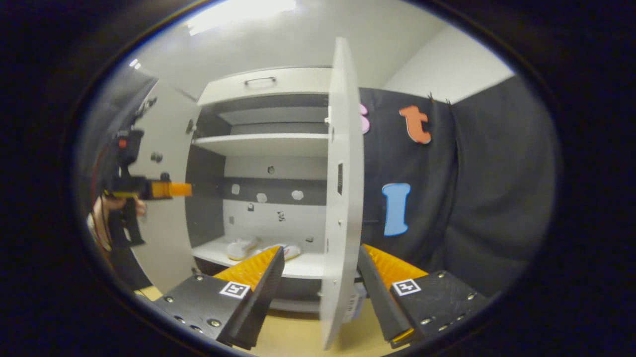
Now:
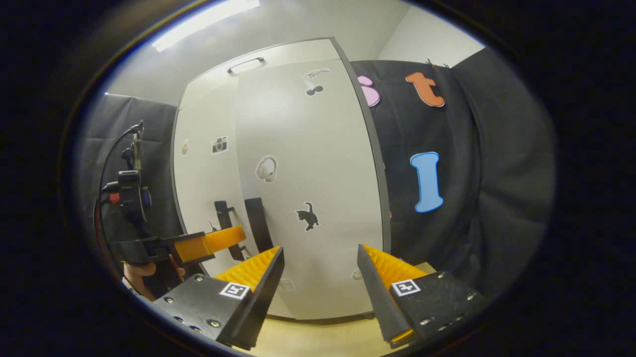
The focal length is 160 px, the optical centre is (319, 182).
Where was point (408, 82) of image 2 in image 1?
[401, 115]
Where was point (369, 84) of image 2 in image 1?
[364, 113]
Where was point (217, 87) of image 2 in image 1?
[233, 96]
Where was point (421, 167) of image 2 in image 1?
[391, 196]
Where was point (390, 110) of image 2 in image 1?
[376, 140]
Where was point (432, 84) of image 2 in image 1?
[424, 119]
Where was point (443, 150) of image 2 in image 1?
[417, 183]
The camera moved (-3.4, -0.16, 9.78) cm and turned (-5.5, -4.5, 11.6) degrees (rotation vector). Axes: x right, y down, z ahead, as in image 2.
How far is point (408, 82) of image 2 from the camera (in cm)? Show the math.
In image 1: (401, 115)
Lens distortion: too large to triangulate
Depth by eye ≈ 57.2 cm
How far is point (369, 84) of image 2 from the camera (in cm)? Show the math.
In image 1: (364, 113)
Lens distortion: too large to triangulate
Depth by eye ≈ 61.0 cm
